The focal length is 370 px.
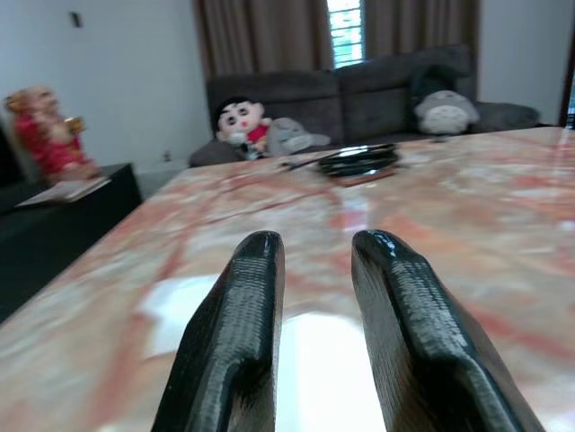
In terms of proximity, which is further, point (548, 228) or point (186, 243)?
point (186, 243)

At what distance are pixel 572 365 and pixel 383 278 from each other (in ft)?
0.81

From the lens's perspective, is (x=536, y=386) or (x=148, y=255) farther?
(x=148, y=255)

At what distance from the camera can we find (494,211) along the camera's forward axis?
45.5 centimetres

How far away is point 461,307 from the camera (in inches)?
2.52

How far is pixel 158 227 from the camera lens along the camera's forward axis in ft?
1.86

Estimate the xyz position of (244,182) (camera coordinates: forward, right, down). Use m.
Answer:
(0.743, -0.087, -0.063)

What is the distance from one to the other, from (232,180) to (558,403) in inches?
25.44

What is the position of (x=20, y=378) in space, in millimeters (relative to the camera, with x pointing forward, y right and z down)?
(300, -220, 136)

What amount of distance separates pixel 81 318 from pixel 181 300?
0.10 meters

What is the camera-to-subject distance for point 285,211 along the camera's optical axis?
1.807 ft

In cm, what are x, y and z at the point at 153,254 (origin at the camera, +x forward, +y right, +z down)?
(47.9, -17.7, 5.4)

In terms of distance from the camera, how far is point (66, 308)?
1.269 ft

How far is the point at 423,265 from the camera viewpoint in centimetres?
7.3

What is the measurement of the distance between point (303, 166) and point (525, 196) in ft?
1.39

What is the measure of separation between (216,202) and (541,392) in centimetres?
52.0

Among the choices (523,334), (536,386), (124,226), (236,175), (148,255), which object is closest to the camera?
(536,386)

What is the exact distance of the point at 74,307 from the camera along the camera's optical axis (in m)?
0.39

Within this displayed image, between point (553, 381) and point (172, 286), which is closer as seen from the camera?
point (553, 381)

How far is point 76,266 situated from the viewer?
0.48 meters

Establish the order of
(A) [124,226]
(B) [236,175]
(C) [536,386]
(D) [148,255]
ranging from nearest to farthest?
(C) [536,386], (D) [148,255], (A) [124,226], (B) [236,175]

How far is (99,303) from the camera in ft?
1.27
